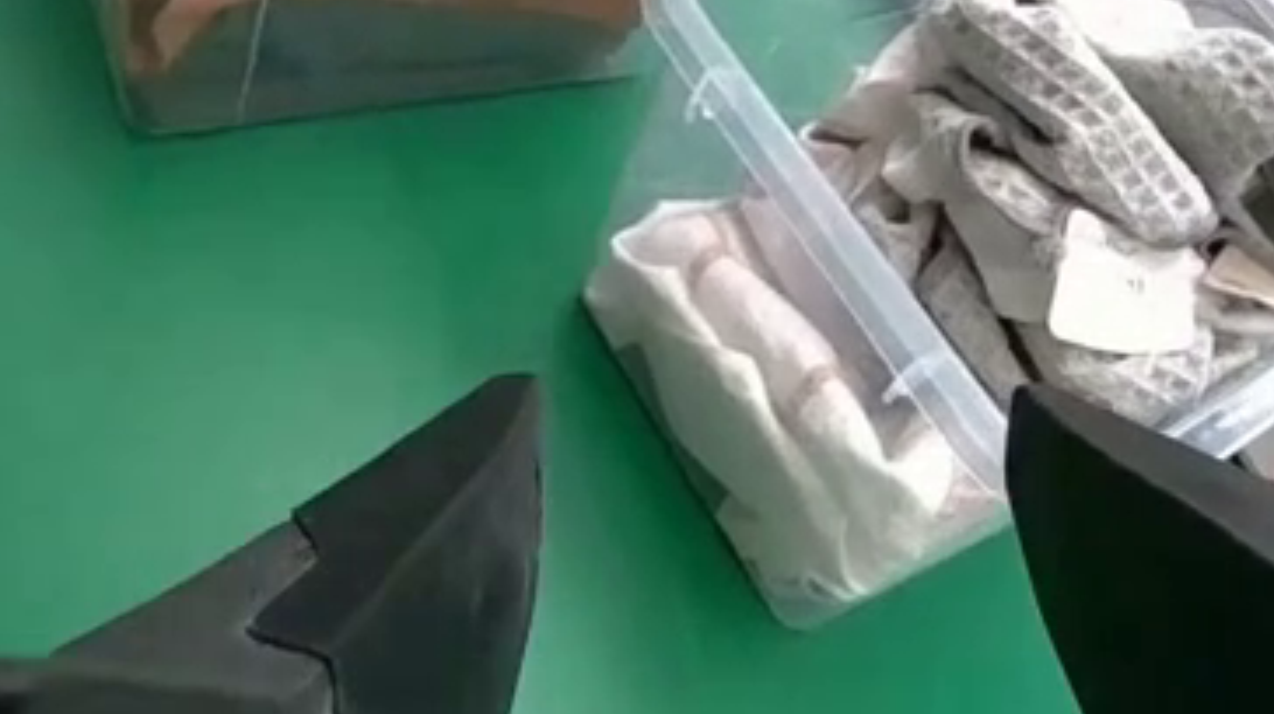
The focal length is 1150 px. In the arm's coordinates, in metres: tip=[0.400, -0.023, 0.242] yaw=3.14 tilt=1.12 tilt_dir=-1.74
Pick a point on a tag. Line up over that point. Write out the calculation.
Tag: at (1121, 313)
Spot straight below the gripper: below the picture
Gap right in the picture ≈ 0.108 m
Gap up in the picture ≈ 0.083 m
Picture right, in the arm's axes = (cos(yaw), sin(yaw)) = (cos(3.14), sin(3.14)) = (-1.000, 0.002)
Picture up, in the arm's axes = (-sin(yaw), cos(yaw)) = (-0.002, -1.000)
Move = gap right × picture right + gap up × picture up = 0.108 × (-1.000, 0.002) + 0.083 × (-0.002, -1.000) = (-0.108, -0.083) m
New position = tip + move = (0.400, -0.023) + (-0.108, -0.083) = (0.292, -0.106) m
Length of the move = √((-0.108)² + (-0.083)²) = 0.136 m
Already lined up (within 0.02 m)? 0.136 ≥ 0.02, so no
